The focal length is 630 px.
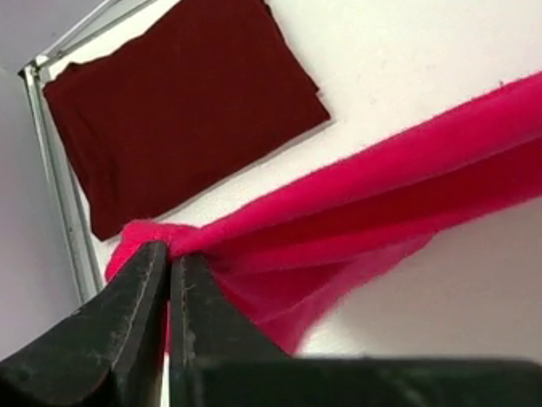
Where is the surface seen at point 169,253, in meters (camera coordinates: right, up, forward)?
(-0.022, -0.011, 0.133)

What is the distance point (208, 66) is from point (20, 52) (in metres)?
0.283

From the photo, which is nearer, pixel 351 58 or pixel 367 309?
pixel 367 309

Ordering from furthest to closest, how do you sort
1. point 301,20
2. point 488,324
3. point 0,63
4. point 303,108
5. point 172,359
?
point 0,63 → point 301,20 → point 303,108 → point 488,324 → point 172,359

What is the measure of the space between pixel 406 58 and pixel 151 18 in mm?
302

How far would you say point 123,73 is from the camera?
67.6 cm

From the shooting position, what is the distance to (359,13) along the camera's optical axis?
614 millimetres

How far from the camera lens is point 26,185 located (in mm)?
699

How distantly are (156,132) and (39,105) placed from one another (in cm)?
22.7

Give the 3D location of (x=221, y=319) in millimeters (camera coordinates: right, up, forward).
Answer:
(-8, -17, 95)

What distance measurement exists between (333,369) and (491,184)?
12.2 centimetres

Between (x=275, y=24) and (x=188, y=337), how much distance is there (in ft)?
1.884

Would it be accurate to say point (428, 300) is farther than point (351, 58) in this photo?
No

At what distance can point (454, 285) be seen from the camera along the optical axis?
0.516 meters

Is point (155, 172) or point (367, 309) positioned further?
point (155, 172)

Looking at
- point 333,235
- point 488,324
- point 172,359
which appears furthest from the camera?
point 488,324

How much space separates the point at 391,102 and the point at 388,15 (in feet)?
0.297

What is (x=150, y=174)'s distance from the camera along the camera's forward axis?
0.612m

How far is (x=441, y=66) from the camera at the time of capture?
57.0 cm

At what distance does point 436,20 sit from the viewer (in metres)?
0.584

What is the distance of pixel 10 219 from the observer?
0.642m

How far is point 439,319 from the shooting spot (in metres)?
0.512

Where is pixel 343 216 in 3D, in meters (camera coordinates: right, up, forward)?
(0.016, -0.003, 0.144)
